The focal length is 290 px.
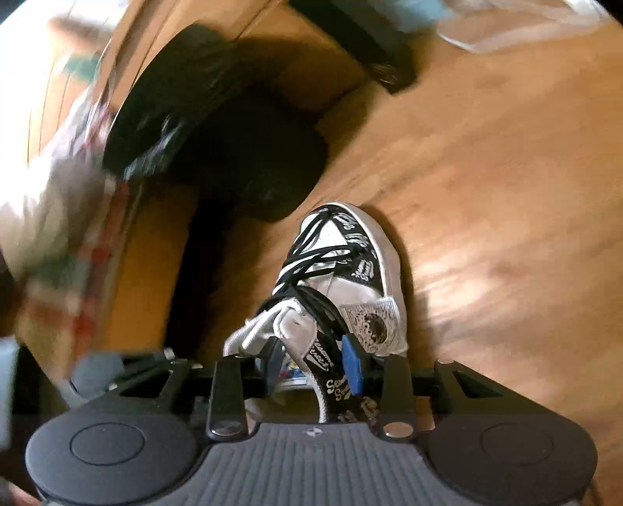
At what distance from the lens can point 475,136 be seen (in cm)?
23.4

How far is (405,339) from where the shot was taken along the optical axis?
0.660 ft

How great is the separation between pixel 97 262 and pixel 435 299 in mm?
493

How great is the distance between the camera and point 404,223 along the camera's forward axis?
27.1cm

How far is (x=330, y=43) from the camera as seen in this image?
15.33 inches

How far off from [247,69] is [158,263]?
0.365 meters

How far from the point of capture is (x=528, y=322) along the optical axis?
15.2 centimetres

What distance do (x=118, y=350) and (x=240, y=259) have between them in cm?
28.1

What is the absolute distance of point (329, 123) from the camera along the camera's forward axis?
49.1 cm

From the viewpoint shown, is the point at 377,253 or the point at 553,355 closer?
the point at 553,355

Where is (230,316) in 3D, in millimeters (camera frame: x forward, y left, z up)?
(483, 139, -70)

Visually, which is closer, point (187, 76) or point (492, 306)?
point (492, 306)

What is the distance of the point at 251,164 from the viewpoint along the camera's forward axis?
371mm

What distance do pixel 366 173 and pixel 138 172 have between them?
0.290m

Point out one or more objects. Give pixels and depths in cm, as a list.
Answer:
- tongue (308, 343): 16.3 cm

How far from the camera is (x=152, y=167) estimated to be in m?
0.302

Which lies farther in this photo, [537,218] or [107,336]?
[107,336]

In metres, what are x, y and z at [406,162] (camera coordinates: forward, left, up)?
(0.298, -0.108, 0.128)
